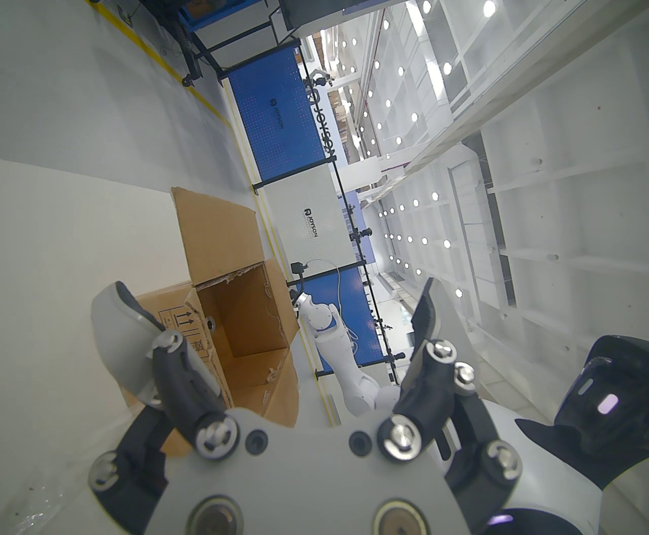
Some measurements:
In camera coordinates, the spot at pixel [487, 50] has a depth of 3.56 metres.
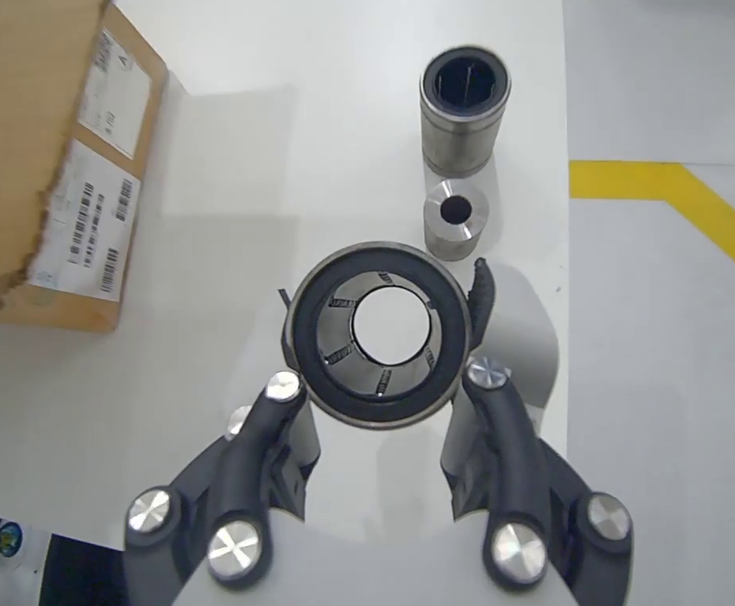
In camera coordinates, the spot at pixel [33, 418] has a depth of 0.30 metres.
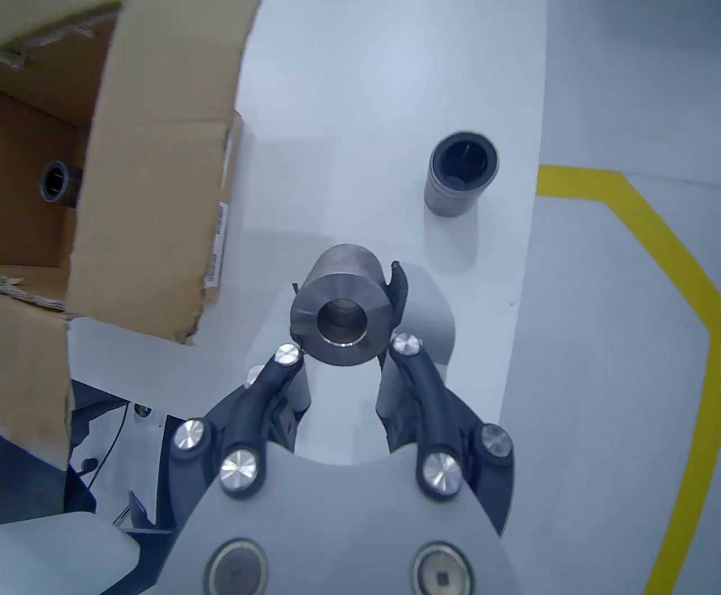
In camera coordinates, the spot at pixel [528, 127] has a depth of 0.25 metres.
